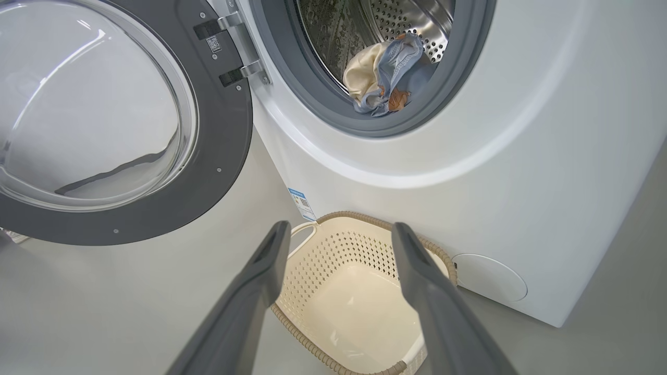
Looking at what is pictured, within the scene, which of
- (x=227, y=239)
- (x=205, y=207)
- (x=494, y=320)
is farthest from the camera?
(x=227, y=239)

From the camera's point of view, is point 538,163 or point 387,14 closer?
point 538,163

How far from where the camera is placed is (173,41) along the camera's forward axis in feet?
1.14

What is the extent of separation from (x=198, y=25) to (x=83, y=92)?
17.7 cm

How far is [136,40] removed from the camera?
0.32 m

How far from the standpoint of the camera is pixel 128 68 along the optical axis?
329 millimetres

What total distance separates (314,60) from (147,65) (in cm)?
24.2

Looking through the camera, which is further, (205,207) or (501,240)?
(205,207)

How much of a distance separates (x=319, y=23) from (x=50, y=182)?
0.50 metres

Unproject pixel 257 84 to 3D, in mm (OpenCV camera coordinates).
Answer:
(-133, -178, 445)

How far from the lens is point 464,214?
0.31 metres

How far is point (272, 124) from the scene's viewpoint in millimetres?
483

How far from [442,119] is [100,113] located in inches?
17.40

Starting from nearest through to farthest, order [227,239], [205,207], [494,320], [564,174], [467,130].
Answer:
[564,174], [467,130], [494,320], [205,207], [227,239]

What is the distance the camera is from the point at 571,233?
23.5 centimetres

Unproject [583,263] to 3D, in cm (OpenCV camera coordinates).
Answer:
(25.0, 7.8, 24.3)

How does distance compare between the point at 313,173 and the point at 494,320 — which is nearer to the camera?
the point at 494,320

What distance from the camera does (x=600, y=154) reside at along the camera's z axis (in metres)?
0.18

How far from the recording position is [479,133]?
252 millimetres

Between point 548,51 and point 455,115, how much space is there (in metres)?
0.09

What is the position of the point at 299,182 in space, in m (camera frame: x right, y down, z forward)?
(-0.076, -0.009, 0.570)

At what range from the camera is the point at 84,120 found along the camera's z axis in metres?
0.33

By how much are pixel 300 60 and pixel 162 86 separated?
0.682 ft
